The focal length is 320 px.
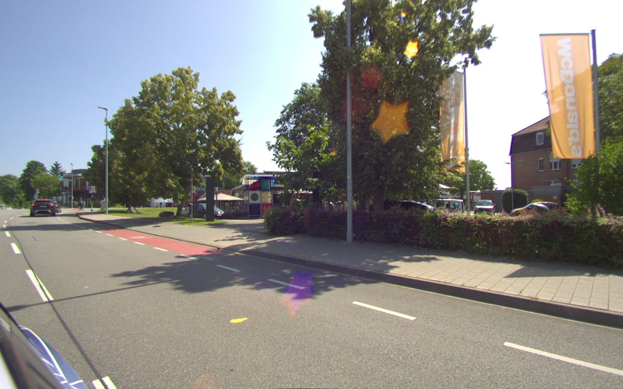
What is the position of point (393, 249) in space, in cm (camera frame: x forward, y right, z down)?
(900, 240, 151)

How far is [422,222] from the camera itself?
344 inches

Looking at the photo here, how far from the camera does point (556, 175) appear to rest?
49779 mm

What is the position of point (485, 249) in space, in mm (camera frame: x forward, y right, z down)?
(7719, 4270, 1308)

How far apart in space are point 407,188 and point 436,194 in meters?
1.99

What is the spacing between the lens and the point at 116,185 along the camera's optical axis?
1446 inches

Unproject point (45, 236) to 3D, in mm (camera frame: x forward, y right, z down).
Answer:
(13918, -11208, 1808)

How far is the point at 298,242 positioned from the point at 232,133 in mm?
16392

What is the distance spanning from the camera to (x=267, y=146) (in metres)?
23.3

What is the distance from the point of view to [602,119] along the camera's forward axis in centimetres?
910

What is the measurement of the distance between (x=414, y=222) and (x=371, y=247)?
4.55ft

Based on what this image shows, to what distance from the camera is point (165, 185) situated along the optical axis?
2022 centimetres

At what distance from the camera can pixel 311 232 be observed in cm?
1167

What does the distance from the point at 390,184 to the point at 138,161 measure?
1798 cm

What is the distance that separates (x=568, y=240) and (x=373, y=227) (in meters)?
4.62

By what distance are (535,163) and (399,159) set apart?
55343 millimetres

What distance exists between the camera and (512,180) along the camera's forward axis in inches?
2235

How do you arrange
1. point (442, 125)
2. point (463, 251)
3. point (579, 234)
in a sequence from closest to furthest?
1. point (579, 234)
2. point (463, 251)
3. point (442, 125)

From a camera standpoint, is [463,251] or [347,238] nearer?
[463,251]

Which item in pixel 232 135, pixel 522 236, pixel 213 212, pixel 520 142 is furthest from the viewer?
pixel 520 142

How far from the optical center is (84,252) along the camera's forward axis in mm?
9271

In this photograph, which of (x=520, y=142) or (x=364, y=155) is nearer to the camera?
(x=364, y=155)

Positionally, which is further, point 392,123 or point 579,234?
point 392,123
